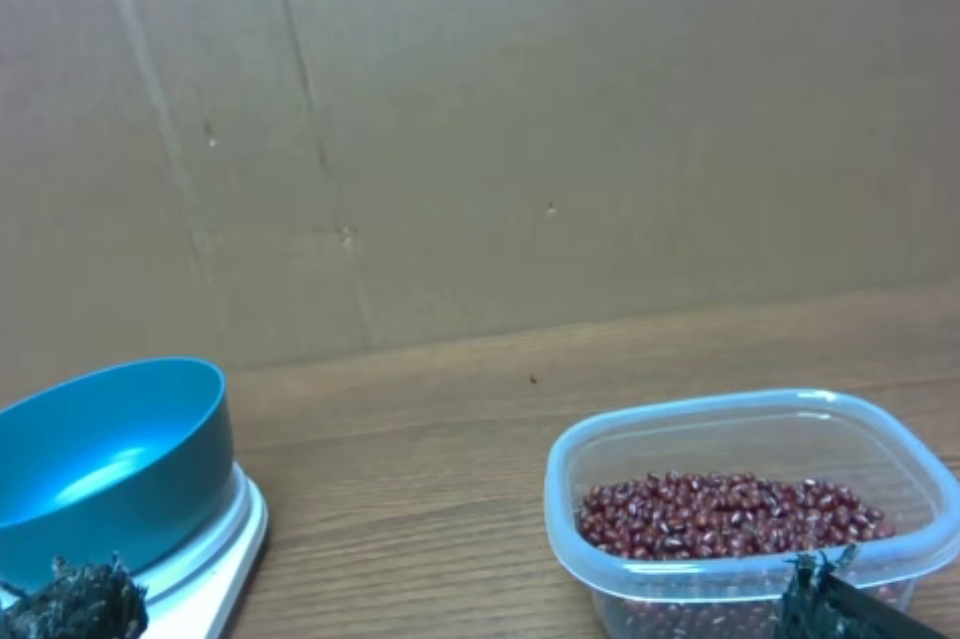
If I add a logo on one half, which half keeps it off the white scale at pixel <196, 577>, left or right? right
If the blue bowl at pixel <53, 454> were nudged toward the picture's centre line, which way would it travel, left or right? right
